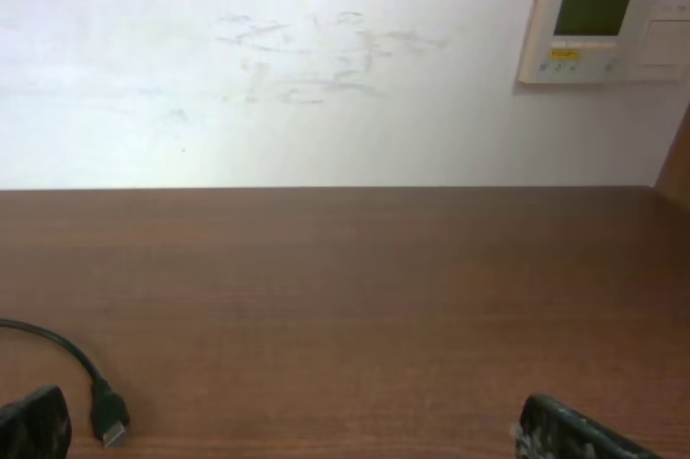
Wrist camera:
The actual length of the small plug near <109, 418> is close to 4.0 cm.
